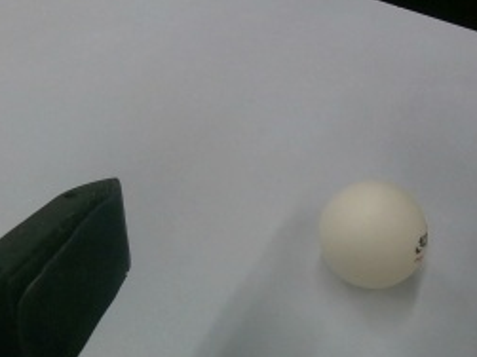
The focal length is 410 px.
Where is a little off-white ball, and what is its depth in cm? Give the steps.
Location: (373, 228)
Edge pixels: (320, 234), (426, 234)
Apparent size = 426 - 320 = 106 px
Physical size ≈ 3.7 cm
Distance from the camera = focal length × physical size / apparent size = 410 × 3.7 / 106 = 14.3 cm
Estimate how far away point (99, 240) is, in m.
0.07
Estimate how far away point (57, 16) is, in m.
0.29
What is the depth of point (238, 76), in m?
0.26
